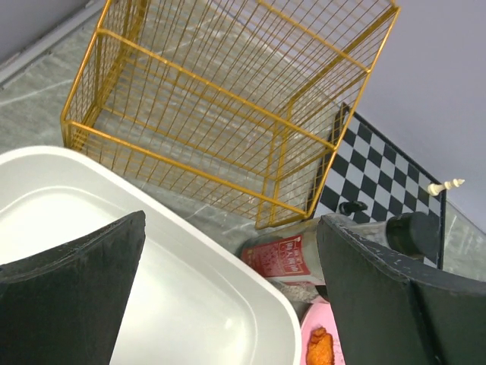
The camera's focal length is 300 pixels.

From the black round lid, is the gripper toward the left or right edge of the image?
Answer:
left
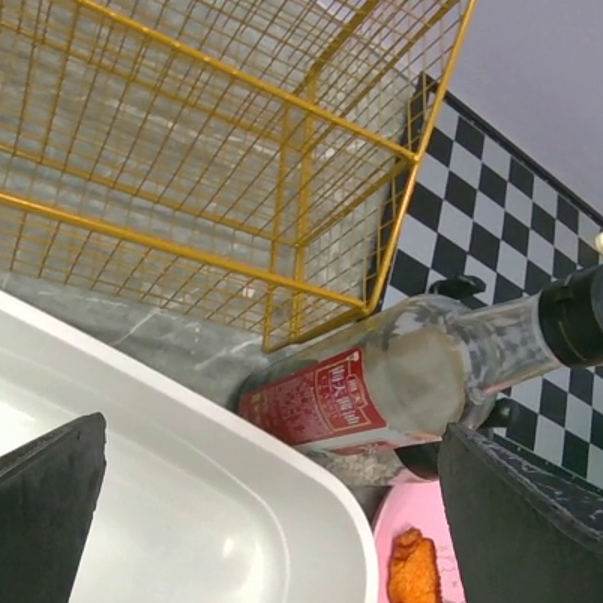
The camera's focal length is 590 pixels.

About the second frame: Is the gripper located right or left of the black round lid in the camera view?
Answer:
left
